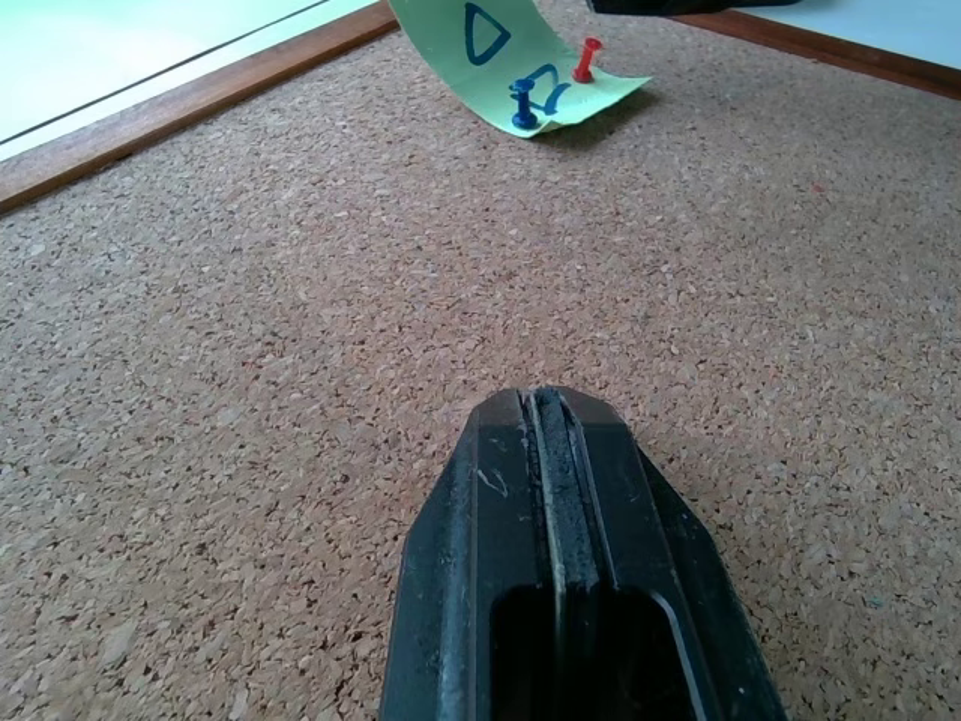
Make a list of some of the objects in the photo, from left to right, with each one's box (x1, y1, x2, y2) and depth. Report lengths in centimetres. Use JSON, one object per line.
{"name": "green sticky note", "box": [390, 0, 649, 137], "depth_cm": 19.1}
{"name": "blue push pin", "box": [511, 78, 539, 131], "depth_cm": 17.6}
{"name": "red push pin", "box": [572, 38, 602, 83], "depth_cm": 19.2}

